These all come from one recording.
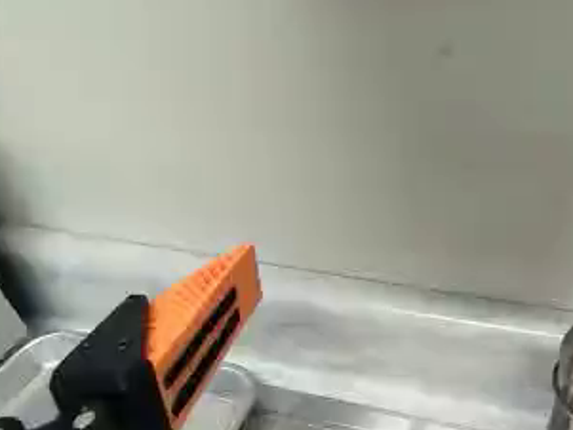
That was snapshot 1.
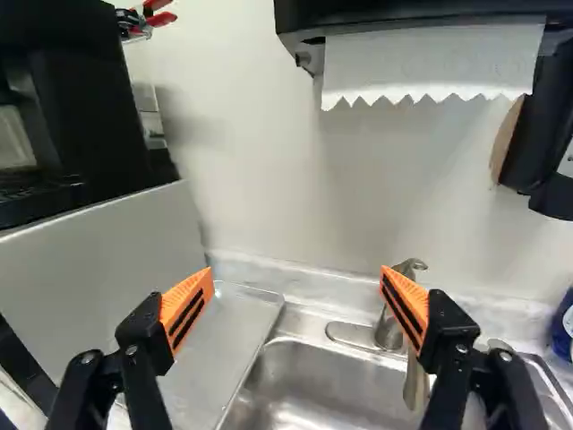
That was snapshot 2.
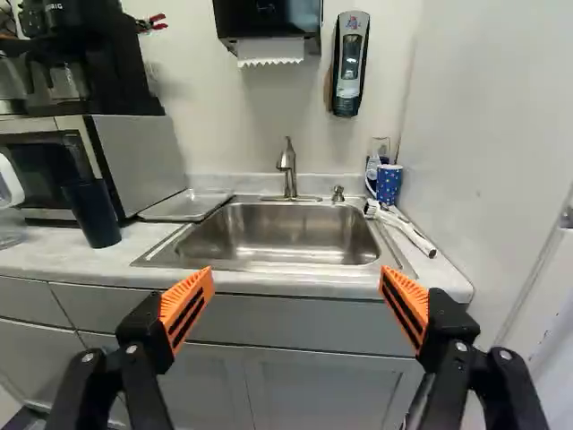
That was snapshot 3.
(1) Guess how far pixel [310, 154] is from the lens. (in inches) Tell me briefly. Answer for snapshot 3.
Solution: Roughly 36.3 in.
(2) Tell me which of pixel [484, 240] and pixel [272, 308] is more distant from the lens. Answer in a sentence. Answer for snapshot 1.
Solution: Pixel [272, 308] is the farther one.
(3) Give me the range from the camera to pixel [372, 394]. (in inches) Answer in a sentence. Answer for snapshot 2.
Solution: Its depth is about 17.6 in.
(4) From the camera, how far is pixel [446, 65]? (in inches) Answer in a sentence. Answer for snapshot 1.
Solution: It's about 9.8 in away.
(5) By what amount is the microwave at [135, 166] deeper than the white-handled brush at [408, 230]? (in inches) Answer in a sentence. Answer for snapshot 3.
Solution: I'd say 4.1 in.
